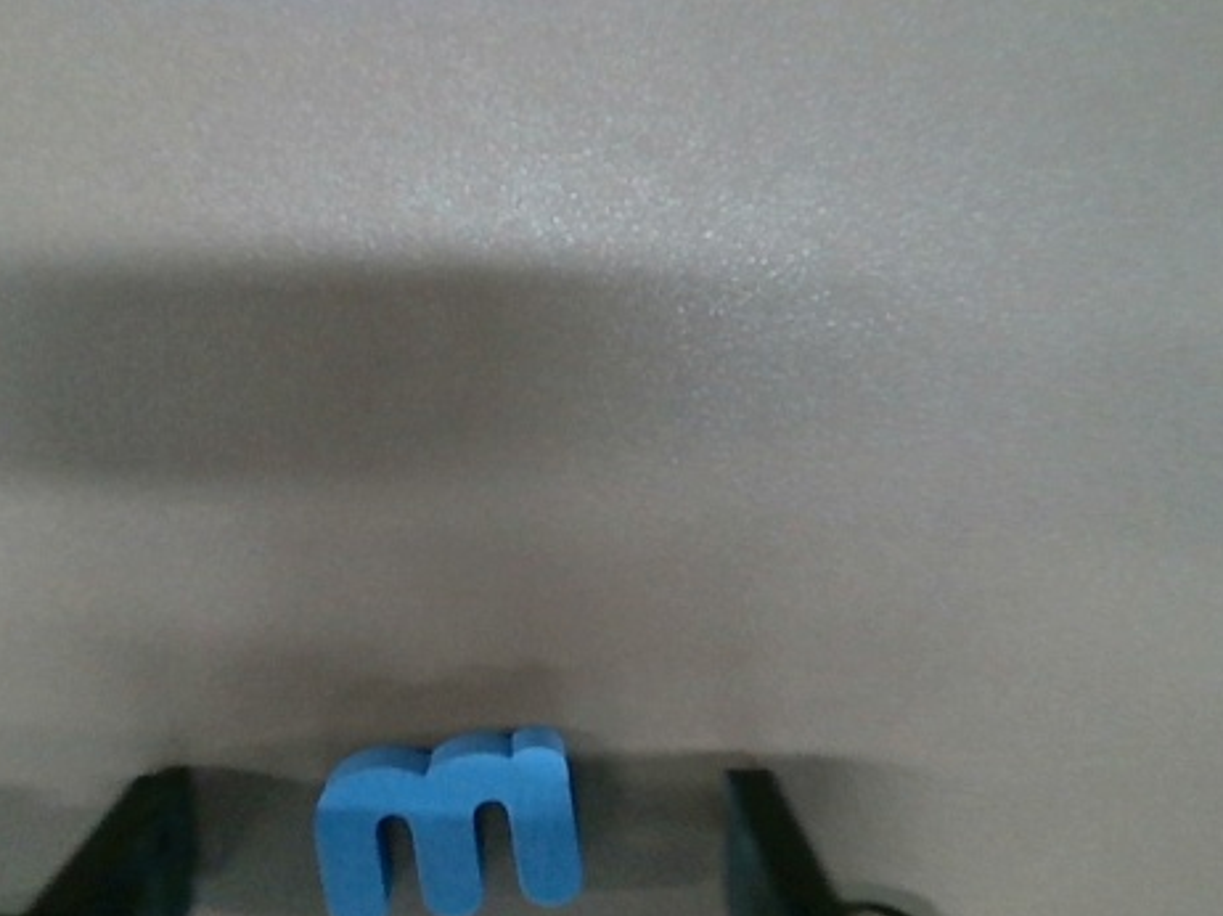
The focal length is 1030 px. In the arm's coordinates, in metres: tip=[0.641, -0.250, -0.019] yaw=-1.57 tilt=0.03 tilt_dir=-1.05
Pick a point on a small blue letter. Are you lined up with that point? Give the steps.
Small blue letter: pixel (432, 790)
Going straight down, the gripper lands at: (457, 795)
Error right in the image ≈ -0.002 m
Error up in the image ≈ 0.011 m
Image right, in the arm's axes = (cos(yaw), sin(yaw)) = (cos(-1.57), sin(-1.57)) = (0.001, -1.000)
Image up, in the arm's axes = (-sin(yaw), cos(yaw)) = (1.000, 0.001)
Move = error right × image right + error up × image up = -0.002 × (0.001, -1.000) + 0.011 × (1.000, 0.001) = (0.011, 0.002) m
Goal = tip + move = (0.641, -0.250) + (0.011, 0.002) = (0.652, -0.248) m
Distance to move = √(0.011² + 0.002²) = 0.011 m
Lined up (within 0.02 m)? 0.011 < 0.02, so yes
